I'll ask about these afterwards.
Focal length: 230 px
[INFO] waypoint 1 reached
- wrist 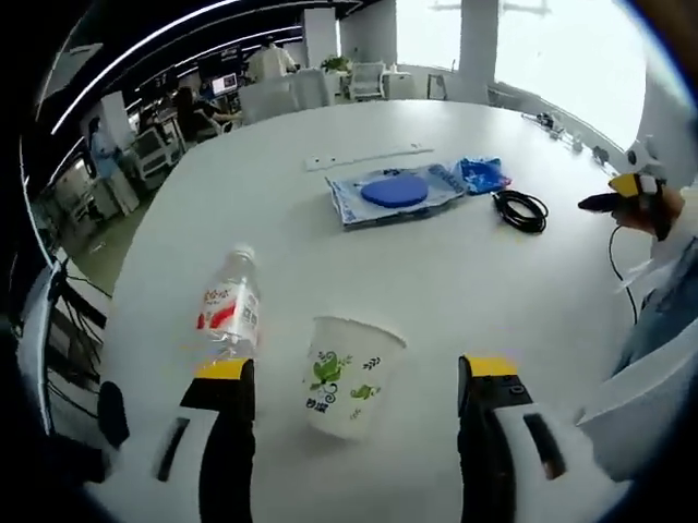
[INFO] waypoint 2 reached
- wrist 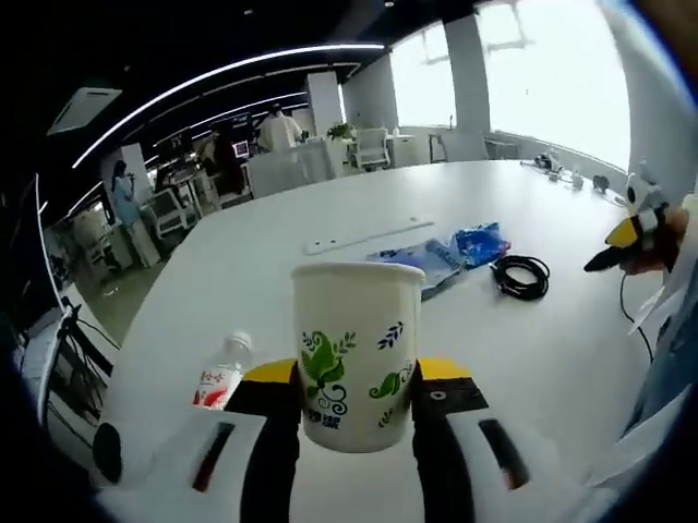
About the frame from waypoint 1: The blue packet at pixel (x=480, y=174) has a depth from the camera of 0.379 meters.
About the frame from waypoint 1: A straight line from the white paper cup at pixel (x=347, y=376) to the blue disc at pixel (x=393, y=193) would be 0.274 meters long.
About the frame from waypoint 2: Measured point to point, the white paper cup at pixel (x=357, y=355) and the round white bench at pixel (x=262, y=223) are 0.662 meters apart.
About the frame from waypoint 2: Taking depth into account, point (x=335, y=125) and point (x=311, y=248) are 3.634 meters apart.
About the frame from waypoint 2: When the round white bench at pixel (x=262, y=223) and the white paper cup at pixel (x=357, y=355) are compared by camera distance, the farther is the round white bench.
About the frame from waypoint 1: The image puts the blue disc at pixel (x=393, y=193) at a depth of 0.336 meters.
